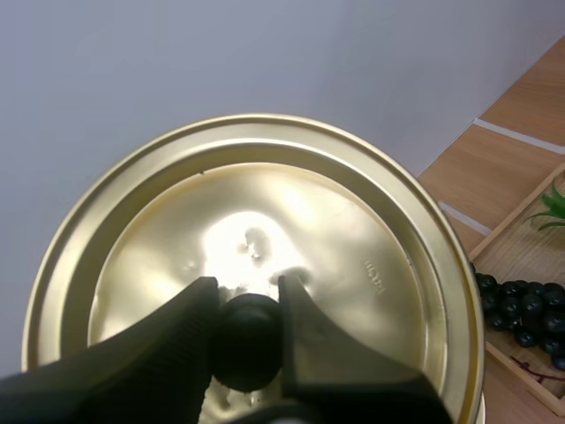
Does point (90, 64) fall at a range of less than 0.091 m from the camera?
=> no
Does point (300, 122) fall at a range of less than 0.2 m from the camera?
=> yes
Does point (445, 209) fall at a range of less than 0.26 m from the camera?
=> no
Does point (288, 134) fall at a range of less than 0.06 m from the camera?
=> no
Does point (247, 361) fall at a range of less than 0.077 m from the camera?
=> no
